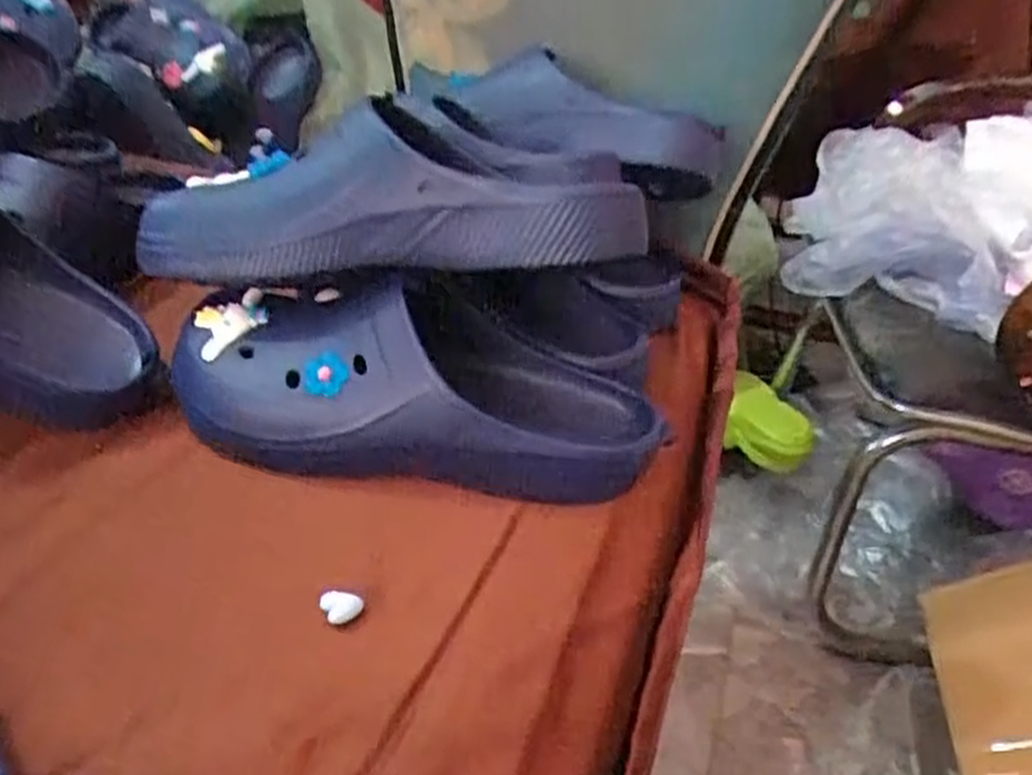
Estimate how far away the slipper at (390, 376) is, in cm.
51.7
